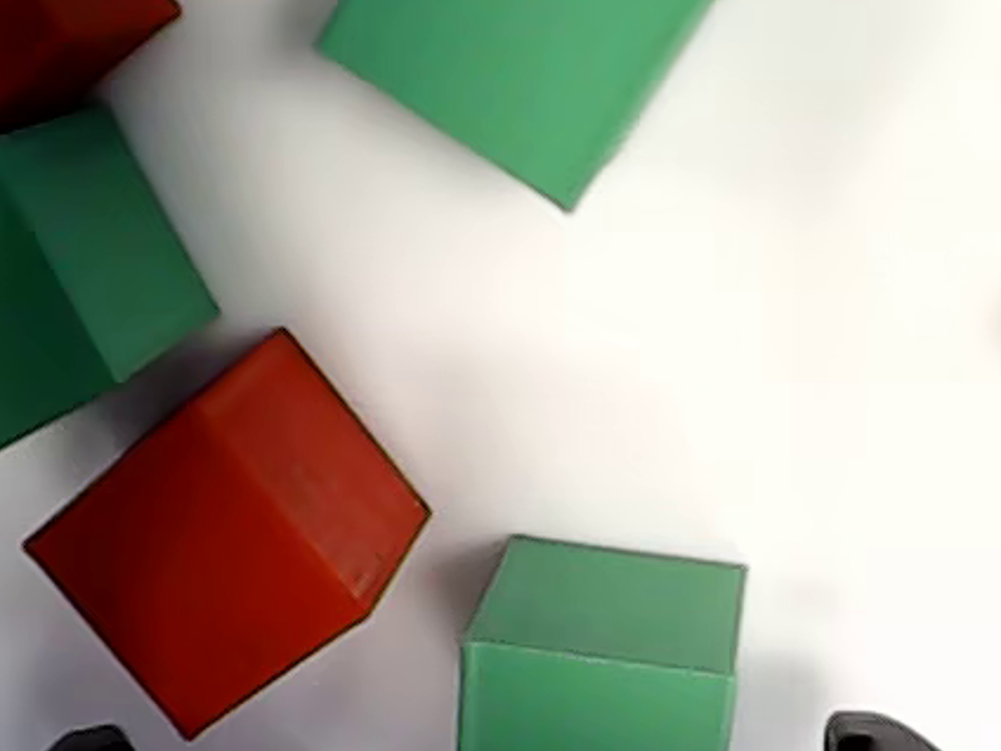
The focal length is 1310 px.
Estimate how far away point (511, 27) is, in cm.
8.7
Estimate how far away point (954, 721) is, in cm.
12.0
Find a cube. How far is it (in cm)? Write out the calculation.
Pixel: (598, 678)
Endpoints: (461, 697), (727, 733)
Size in the image = √((727 − 461)² + (733 − 697)²) = 268 px
Physical size ≈ 2.1 cm
Distance = focal length × physical size ÷ size in the image = 1310 × 2.1 ÷ 268 = 10.3 cm
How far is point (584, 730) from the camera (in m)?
0.100
